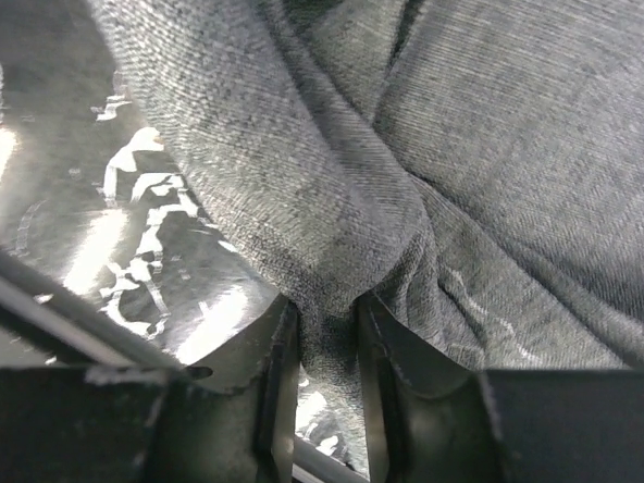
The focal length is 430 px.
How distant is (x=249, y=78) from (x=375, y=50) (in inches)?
1.50

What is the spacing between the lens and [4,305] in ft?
0.627

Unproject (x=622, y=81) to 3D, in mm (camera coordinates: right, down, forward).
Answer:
(82, -44, 112)

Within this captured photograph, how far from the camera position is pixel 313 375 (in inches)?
5.39

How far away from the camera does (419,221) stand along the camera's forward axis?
4.91 inches

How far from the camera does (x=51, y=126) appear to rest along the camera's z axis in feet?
0.477

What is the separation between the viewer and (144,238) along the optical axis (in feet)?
0.526

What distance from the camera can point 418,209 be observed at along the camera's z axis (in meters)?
0.124

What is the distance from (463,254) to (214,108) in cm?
8.6

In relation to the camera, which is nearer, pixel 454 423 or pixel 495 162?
pixel 454 423

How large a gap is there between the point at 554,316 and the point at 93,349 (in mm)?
191

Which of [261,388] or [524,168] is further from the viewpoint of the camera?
[524,168]

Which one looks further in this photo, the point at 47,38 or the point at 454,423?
the point at 47,38

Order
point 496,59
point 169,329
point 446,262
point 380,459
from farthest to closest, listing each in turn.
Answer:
point 169,329 > point 446,262 > point 496,59 > point 380,459

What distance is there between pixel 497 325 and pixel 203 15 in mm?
124

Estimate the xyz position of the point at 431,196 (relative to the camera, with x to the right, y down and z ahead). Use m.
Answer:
(0.034, -0.014, 0.130)

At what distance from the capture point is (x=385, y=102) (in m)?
0.123

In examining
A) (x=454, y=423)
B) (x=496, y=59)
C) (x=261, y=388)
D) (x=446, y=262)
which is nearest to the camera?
(x=454, y=423)

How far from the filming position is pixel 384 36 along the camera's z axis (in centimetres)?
11.3

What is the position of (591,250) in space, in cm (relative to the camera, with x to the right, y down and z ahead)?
(8.6, 0.3, 13.2)

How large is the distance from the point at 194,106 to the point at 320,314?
6.5 cm

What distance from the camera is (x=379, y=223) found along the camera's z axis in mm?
114

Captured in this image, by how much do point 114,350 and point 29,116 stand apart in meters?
0.103
